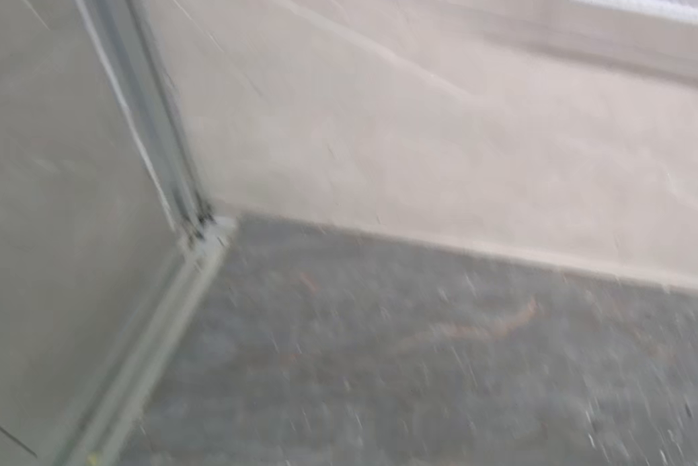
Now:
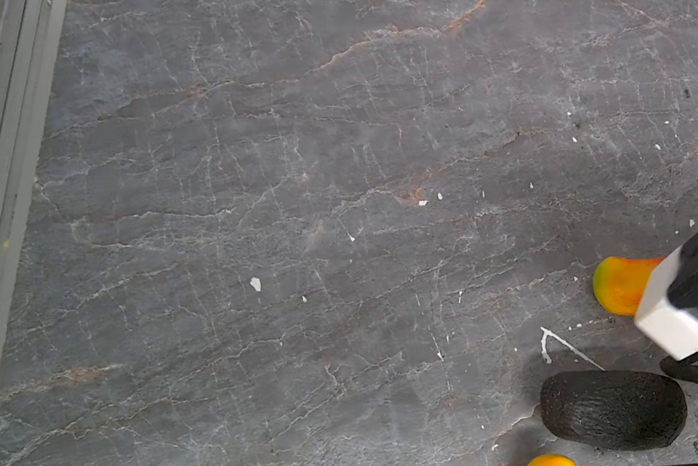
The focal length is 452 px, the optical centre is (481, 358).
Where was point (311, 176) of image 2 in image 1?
[365, 442]
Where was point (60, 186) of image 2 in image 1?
[157, 421]
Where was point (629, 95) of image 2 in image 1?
[639, 407]
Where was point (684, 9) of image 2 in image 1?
[685, 341]
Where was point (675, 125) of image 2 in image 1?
[678, 438]
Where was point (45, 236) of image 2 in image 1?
[129, 464]
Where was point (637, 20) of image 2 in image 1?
[647, 345]
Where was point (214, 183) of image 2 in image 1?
[283, 437]
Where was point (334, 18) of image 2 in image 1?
[409, 313]
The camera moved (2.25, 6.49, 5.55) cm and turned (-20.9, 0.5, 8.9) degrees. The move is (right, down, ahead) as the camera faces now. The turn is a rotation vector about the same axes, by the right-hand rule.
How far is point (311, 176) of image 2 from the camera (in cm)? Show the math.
Match in image 1: (365, 442)
Lens distortion: small, but non-square pixels can throw off triangulation
Depth by eye: about 33.0 cm
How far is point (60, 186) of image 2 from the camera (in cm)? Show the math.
Match in image 1: (157, 421)
Lens distortion: small, but non-square pixels can throw off triangulation
Depth by eye: about 30.9 cm
